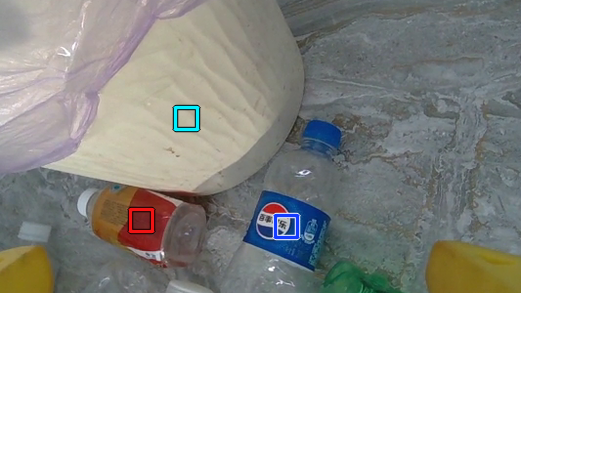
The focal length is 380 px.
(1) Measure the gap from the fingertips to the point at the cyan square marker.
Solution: 142 mm
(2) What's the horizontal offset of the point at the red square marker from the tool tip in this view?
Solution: left by 80 mm
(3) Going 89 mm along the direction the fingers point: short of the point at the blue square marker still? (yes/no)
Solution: yes
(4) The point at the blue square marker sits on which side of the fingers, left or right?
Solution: right
